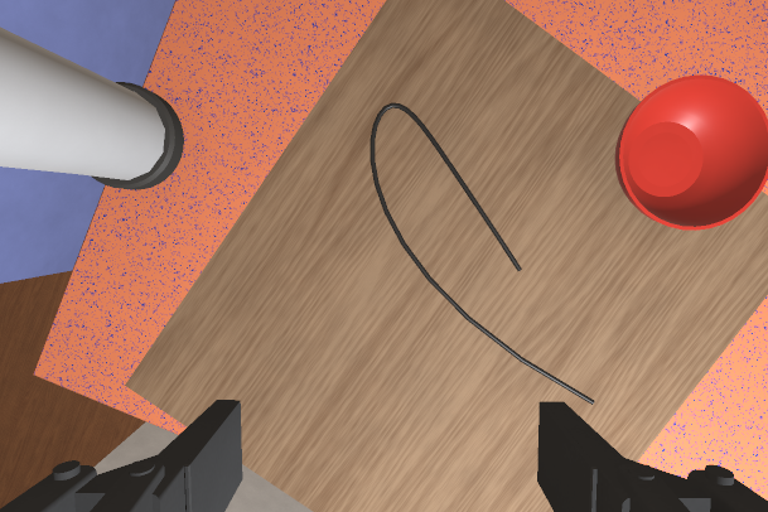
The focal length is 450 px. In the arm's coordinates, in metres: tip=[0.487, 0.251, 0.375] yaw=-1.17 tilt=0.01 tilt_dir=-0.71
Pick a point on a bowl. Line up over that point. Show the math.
Bowl: pixel (695, 153)
Where the gripper would land: (385, 285)
Gap right in the picture ≈ 0.272 m
Gap up in the picture ≈ 0.117 m
Picture right, in the arm's axes = (cos(yaw), sin(yaw)) = (cos(-1.17), sin(-1.17)) = (0.390, -0.921)
Picture up, in the arm's axes = (-sin(yaw), cos(yaw)) = (0.921, 0.390)
Move = gap right × picture right + gap up × picture up = 0.272 × (0.390, -0.921) + 0.117 × (0.921, 0.390) = (0.214, -0.205) m
New position = tip + move = (0.487, 0.251) + (0.214, -0.205) = (0.701, 0.046) m
Distance to move = √(0.214² + (-0.205)²) = 0.296 m
Lined up before the move (within 0.02 m)? 0.296 ≥ 0.02, so no
